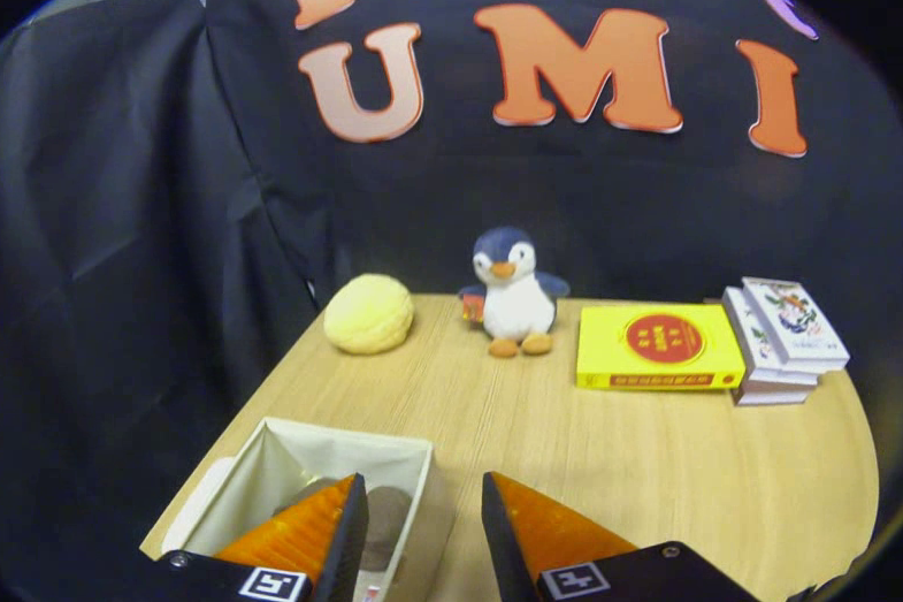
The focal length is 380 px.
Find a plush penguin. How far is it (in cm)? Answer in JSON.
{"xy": [515, 292], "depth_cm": 59.3}
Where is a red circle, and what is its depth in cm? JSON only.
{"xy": [658, 348], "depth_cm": 49.3}
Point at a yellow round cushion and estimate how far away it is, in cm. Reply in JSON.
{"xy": [368, 313], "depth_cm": 64.7}
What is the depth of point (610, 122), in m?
0.539
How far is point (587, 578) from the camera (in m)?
0.062
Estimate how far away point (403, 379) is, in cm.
63.3
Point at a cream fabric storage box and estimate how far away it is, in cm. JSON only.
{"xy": [397, 462], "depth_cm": 32.5}
